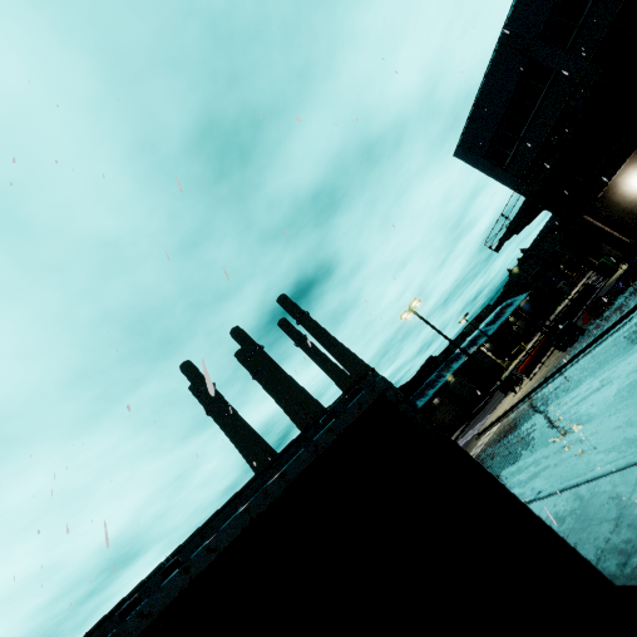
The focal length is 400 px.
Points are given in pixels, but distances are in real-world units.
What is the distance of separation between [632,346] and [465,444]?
2392 cm

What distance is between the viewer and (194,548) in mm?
2694

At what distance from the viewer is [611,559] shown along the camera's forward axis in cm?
563

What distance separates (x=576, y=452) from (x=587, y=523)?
458cm

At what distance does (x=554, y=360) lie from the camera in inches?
988

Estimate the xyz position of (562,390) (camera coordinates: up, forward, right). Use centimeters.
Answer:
(-326, 1814, 1109)

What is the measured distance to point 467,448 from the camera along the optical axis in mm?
32484

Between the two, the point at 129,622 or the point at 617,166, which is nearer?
the point at 129,622

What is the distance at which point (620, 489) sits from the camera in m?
6.83

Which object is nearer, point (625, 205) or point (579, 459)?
point (579, 459)

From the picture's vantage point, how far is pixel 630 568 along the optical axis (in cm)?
517

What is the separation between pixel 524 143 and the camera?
27.4m

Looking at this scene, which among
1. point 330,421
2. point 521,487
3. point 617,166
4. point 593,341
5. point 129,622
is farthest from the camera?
point 617,166

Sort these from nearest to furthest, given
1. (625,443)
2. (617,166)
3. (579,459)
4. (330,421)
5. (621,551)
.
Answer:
(330,421) < (621,551) < (625,443) < (579,459) < (617,166)

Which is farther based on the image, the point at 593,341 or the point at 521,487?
the point at 593,341

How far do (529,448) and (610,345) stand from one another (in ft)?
19.2

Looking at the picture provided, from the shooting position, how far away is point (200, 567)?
2.60 metres

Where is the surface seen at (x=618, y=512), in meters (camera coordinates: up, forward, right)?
(-3.06, 6.36, 4.77)

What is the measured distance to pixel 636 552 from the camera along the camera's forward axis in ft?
17.4

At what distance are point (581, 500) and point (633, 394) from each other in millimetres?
4391

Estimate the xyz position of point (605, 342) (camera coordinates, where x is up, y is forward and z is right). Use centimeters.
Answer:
(-109, 1799, 1295)

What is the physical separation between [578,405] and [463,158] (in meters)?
23.2

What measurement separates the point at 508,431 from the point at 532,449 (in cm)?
755
